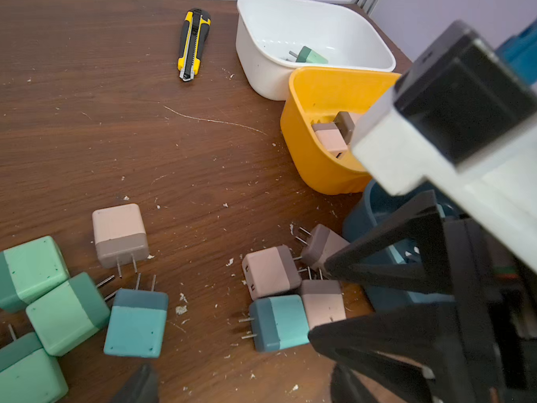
How far does the arm still need to advance before the fingertips are even with the yellow bin @ <327, 91>?
Answer: About 35.8 centimeters
In the end effector's frame, what is the left/right and up/down move toward the yellow bin @ <327, 91>?
Answer: Right: 12.8 centimeters / up: 6.5 centimeters
